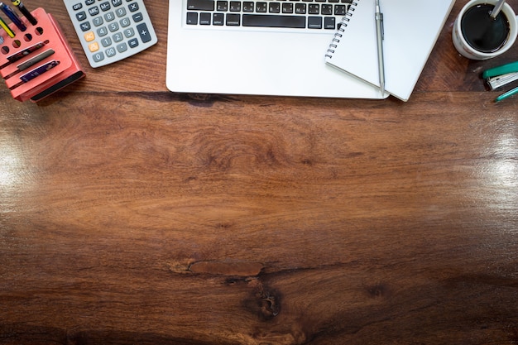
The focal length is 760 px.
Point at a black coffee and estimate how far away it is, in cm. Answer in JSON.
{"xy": [484, 28], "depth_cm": 107.1}
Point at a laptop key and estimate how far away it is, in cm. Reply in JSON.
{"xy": [274, 21], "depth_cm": 108.6}
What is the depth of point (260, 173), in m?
1.097
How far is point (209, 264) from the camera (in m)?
1.094
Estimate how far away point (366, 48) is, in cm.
108.5
